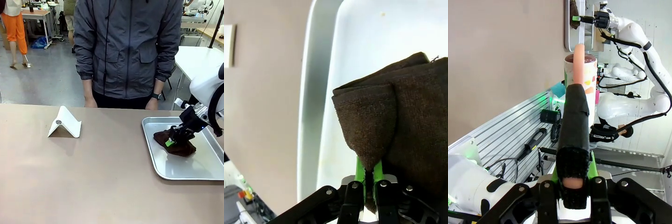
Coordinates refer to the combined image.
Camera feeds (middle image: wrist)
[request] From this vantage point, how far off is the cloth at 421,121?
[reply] About 11.2 centimeters.
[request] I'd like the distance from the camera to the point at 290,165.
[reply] About 26.2 centimeters.
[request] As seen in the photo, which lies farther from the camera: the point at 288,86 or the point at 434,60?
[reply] The point at 288,86.
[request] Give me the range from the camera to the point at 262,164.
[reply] About 33.4 centimeters.
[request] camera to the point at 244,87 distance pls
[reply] About 32.1 centimeters.
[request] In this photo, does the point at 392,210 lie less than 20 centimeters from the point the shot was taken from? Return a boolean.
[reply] True
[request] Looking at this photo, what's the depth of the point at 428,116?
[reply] About 10.9 centimeters.
